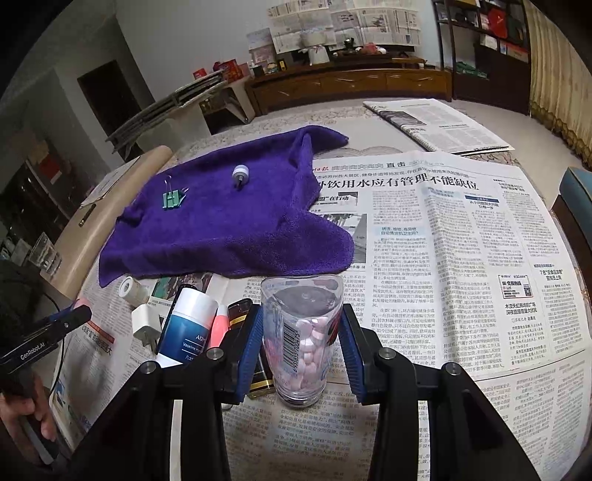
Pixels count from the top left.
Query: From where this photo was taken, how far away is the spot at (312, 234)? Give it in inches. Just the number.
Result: 7.3
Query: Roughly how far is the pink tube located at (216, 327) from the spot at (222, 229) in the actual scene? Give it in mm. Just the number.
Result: 123
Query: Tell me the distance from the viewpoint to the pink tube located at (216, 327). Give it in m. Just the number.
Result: 0.168
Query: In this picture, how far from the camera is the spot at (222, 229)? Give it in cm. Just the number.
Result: 25.2
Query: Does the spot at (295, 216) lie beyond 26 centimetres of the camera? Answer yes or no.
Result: no
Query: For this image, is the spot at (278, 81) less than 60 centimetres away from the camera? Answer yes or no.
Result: no
